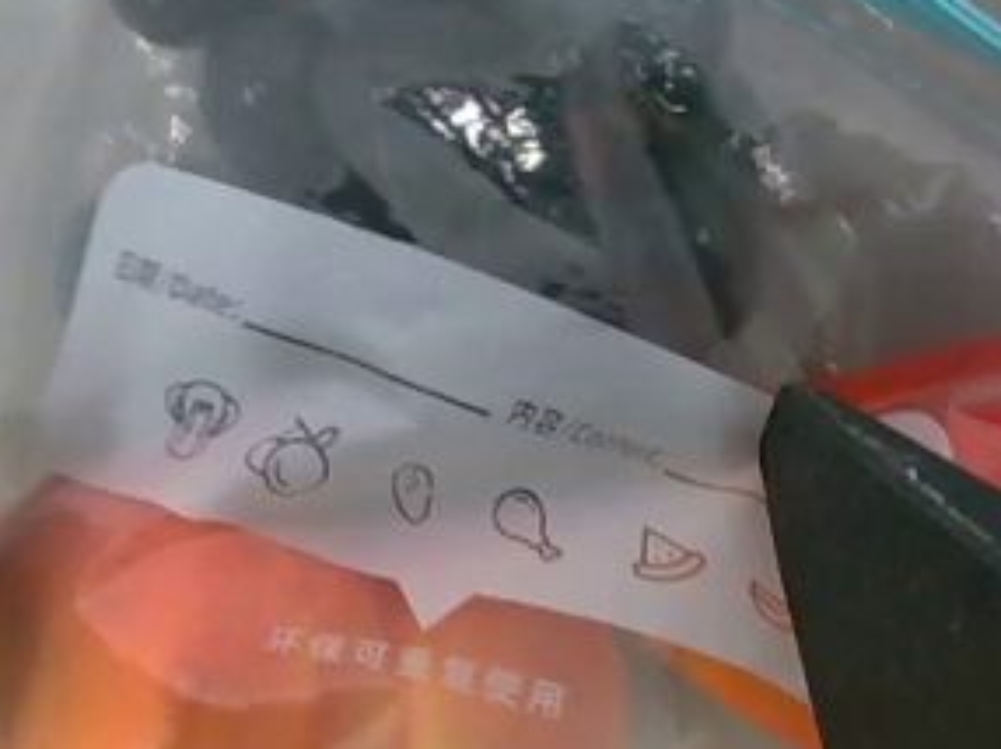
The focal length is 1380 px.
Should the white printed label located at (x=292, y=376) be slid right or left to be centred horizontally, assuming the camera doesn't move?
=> Right.
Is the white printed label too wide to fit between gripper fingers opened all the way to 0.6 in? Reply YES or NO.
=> YES.
